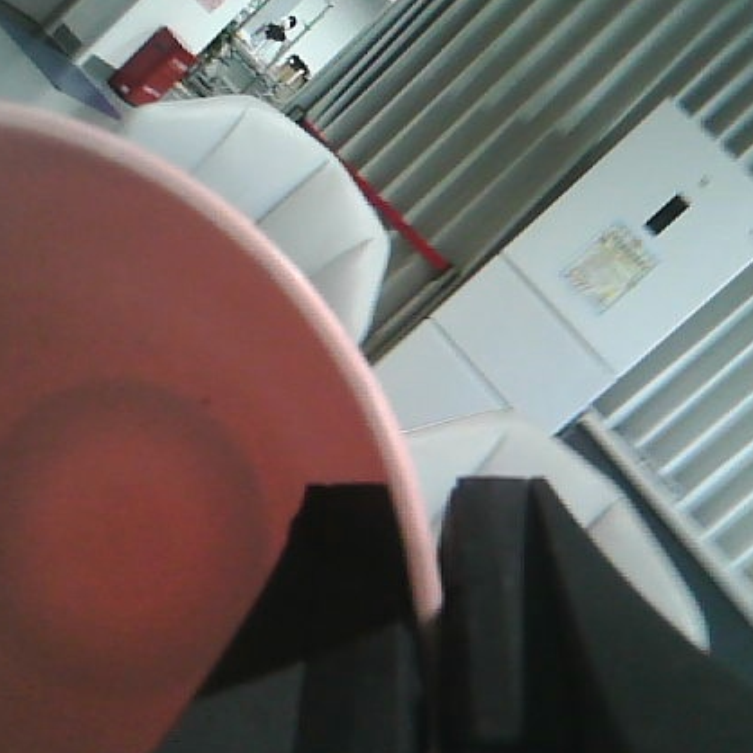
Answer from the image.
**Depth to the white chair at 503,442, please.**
That's 100.3 cm.

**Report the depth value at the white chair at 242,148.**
Estimated at 142.6 cm.

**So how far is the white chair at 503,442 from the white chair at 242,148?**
Approximately 69.6 cm.

